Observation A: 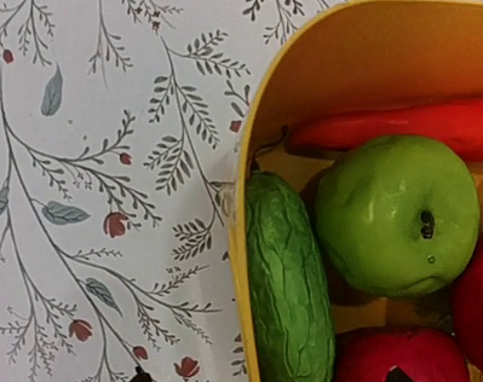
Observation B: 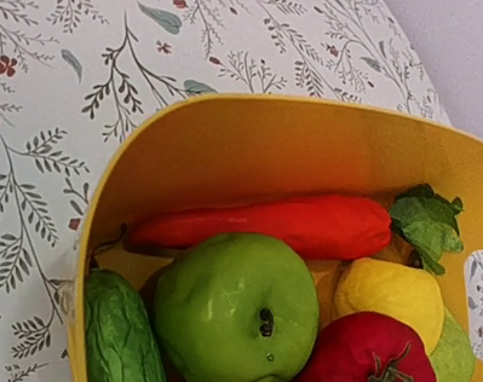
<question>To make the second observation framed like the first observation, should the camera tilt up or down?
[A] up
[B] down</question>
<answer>[B] down</answer>
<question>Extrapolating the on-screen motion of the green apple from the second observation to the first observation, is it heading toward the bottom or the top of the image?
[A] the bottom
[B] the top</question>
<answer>[B] the top</answer>
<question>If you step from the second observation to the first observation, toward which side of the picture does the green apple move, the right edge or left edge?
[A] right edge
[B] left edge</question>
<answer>[A] right edge</answer>
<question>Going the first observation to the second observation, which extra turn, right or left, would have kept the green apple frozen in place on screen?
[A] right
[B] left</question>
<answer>[B] left</answer>
